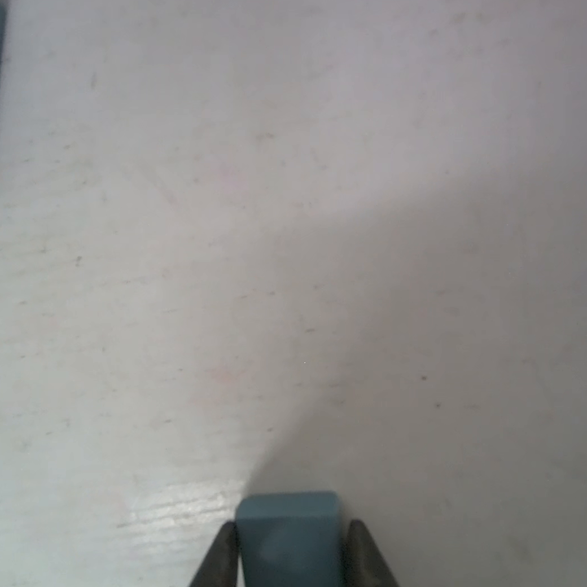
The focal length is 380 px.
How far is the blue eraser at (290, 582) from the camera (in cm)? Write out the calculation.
Real size ~ 2.2 cm
Edge pixels: (245, 586), (342, 579)
Size in pixels = sqrt((342 - 245)**2 + (586 - 579)**2) = 97 px
Depth = focal length * real size / size in pixels = 380 * 2.2 / 97 = 8.6 cm
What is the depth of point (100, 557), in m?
0.099
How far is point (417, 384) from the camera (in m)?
0.082
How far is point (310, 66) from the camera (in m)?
0.076
